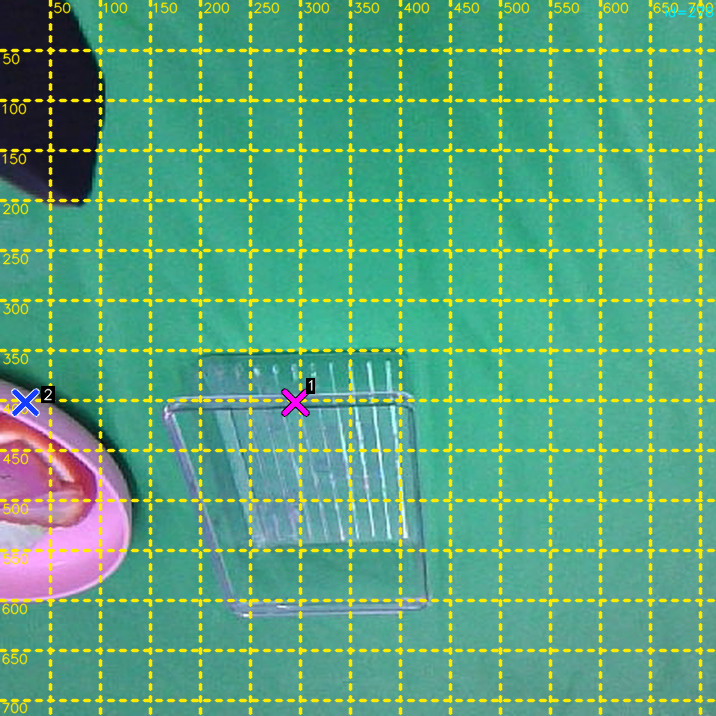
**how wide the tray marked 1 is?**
5.6 inches

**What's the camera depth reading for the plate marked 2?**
18.3 inches

